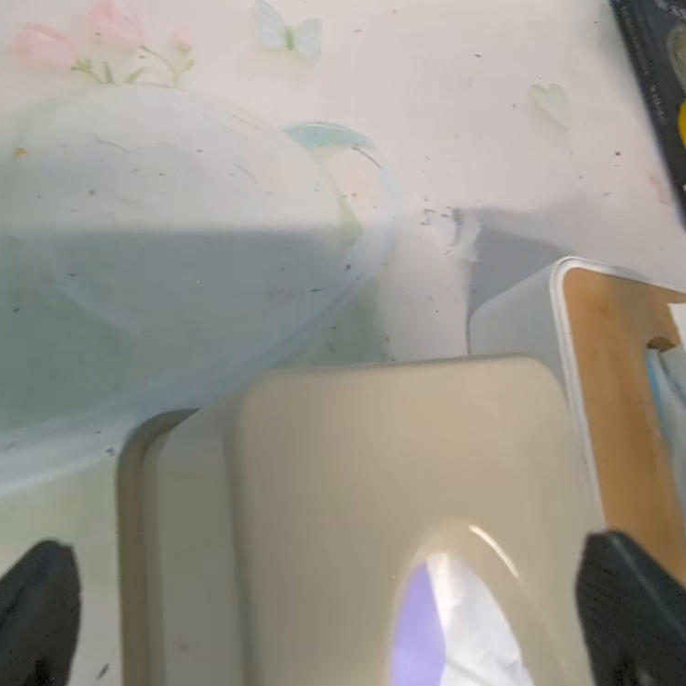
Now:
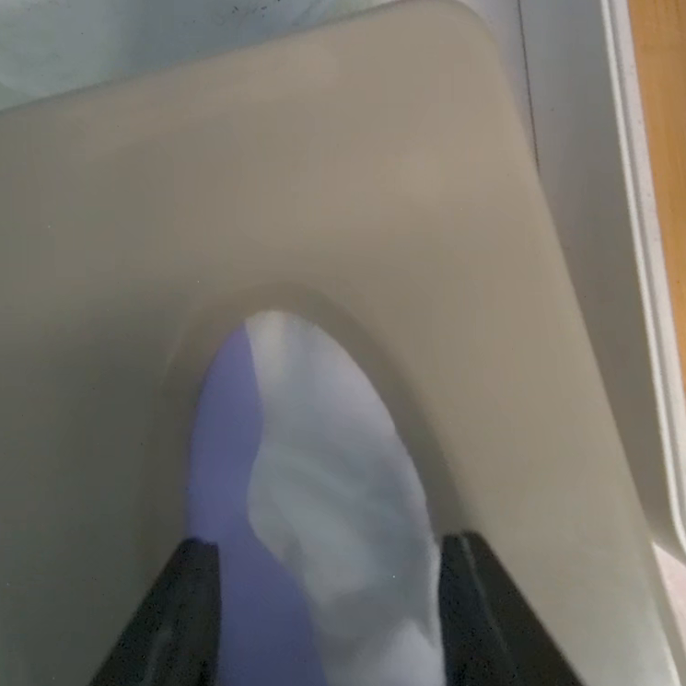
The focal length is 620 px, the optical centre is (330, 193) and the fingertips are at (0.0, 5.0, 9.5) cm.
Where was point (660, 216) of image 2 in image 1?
[606, 515]
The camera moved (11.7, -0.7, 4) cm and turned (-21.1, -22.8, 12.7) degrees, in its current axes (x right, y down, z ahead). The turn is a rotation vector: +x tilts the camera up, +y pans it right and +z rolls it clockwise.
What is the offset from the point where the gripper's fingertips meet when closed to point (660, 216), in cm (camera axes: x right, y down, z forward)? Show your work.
Match in image 1: (606, 515)
Lens distortion: small
With the camera's turn undone = (606, 515) rotated by (21.1, 22.8, -12.7) degrees = (988, 209)
Shift in x = 988 - 660 = 328 px
Pixels from centre = 988 - 330 = 658 px
Depth = (focal length × move right - pixels from centre × move ahead) / shift = (620 × 11.7 - 658 × 4) / 328 = (7254 - 2632) / 328 = 4622 / 328 = 14.1 cm
Right of the camera = (x - centre x) × depth / focal length = (660 - 330) × 14.1 / 620 = 7.5 cm
Down from the camera = (y - centre y) × depth / focal length = (216 - 193) × 14.1 / 620 = 0.5 cm
From the fingertips = (right, down, depth) - fingertips = (7.5, 0.5, 14.1) - (0.0, 5.0, 9.5) = (7.5, -4.5, 4.6) cm
Between the fingers? no
